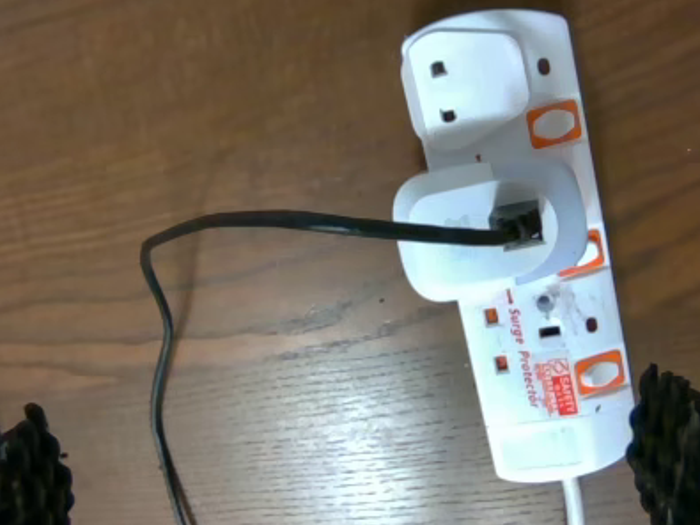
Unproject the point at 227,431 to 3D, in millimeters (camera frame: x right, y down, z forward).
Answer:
(-68, 94, 322)

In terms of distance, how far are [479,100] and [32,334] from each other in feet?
0.92

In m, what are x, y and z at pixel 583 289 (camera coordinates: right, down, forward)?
(0.098, 0.011, 0.245)

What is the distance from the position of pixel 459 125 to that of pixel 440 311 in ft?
0.31

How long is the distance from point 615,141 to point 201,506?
11.58 inches

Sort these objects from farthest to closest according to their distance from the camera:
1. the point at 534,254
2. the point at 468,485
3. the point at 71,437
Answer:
the point at 71,437, the point at 468,485, the point at 534,254

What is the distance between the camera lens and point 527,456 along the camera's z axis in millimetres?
265

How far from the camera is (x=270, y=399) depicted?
0.31 meters

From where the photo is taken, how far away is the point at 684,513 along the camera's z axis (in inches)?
3.31

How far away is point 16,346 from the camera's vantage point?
0.33 m

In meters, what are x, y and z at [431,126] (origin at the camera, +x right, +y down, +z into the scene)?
(0.033, -0.055, 0.234)

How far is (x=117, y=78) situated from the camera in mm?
282

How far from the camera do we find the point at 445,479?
1.002ft

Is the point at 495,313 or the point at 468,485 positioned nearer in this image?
the point at 495,313

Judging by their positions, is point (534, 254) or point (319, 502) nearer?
point (534, 254)

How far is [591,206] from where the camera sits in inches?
9.43

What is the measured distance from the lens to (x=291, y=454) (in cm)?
31.8

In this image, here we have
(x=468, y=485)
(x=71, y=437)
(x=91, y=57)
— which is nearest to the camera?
(x=91, y=57)

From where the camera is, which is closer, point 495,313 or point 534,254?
point 534,254

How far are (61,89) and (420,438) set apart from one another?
0.854 feet

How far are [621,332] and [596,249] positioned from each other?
0.04 m

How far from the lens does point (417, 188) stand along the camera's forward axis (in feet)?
0.71

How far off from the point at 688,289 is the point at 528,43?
13.2 centimetres
